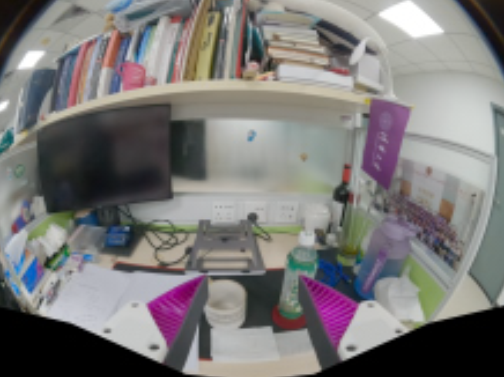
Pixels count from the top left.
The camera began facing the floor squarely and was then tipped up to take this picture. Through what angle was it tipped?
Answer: 72°.
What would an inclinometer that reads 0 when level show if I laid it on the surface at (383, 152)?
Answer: 90°.
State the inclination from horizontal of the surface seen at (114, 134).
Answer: 88°.
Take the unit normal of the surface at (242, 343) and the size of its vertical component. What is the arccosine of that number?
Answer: 1°.
